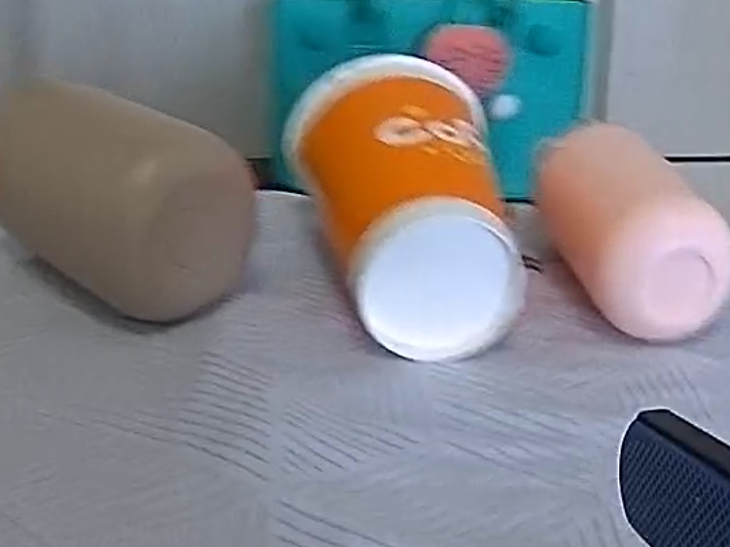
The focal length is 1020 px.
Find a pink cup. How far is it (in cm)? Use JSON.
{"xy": [641, 246], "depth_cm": 35.2}
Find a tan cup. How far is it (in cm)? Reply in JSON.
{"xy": [127, 218], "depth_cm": 35.2}
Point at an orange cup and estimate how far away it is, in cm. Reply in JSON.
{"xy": [416, 218], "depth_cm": 34.1}
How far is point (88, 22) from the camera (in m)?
1.072
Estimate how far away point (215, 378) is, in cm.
34.0
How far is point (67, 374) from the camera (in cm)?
34.2
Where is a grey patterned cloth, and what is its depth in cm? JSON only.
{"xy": [276, 443], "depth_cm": 30.5}
